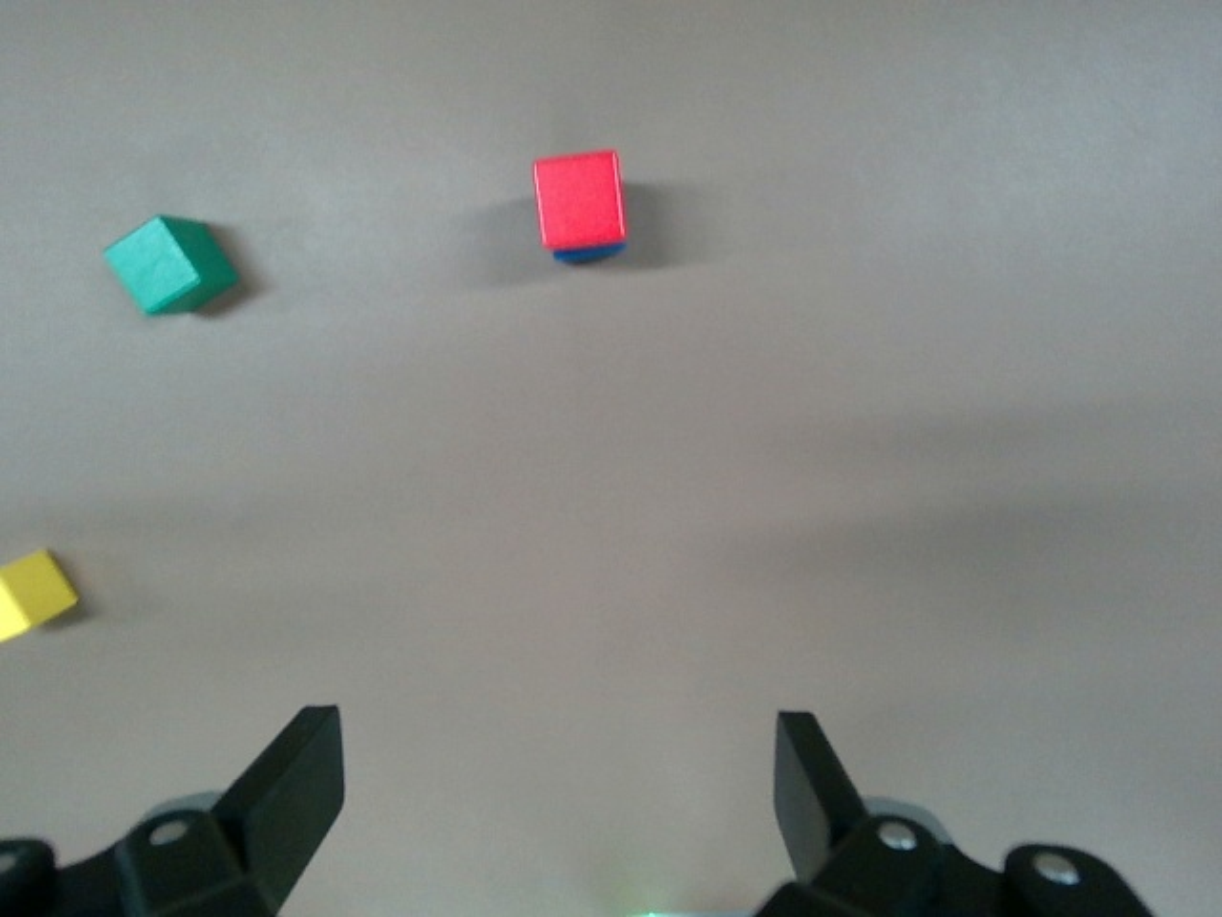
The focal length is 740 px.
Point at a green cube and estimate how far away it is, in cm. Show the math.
Location: (172, 266)
Endpoints: (131, 291), (213, 239)
Size in the image = sqrt((213 - 131)**2 + (291 - 239)**2) = 97 px
Physical size ~ 6.5 cm
Depth = focal length * physical size / size in the image = 740 * 6.5 / 97 = 49.6 cm
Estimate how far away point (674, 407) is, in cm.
55.0
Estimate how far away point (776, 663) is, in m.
0.596
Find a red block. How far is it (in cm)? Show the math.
Location: (579, 191)
Endpoints: (574, 155), (585, 246)
Size in the image = sqrt((585 - 574)**2 + (246 - 155)**2) = 92 px
Physical size ~ 5.0 cm
Depth = focal length * physical size / size in the image = 740 * 5.0 / 92 = 40.2 cm
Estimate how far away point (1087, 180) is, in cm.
50.3
